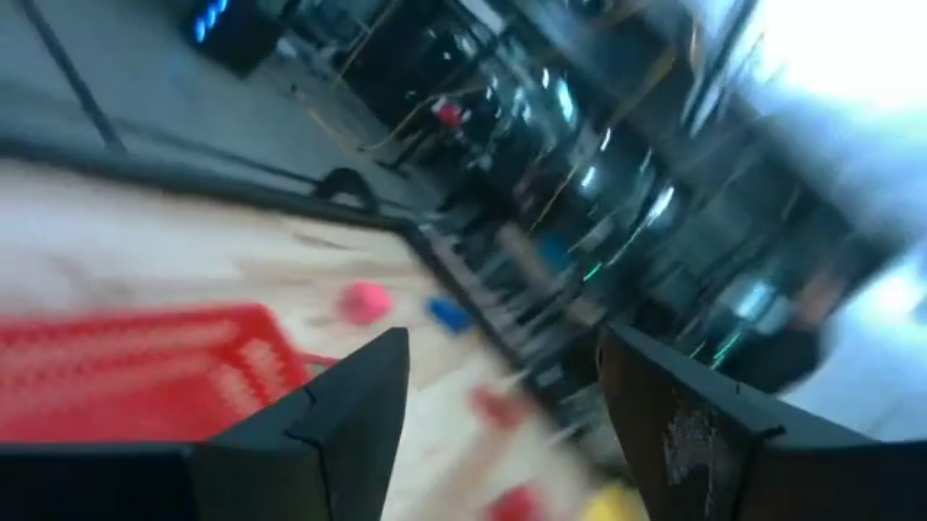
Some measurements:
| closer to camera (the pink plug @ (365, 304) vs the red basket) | the red basket |
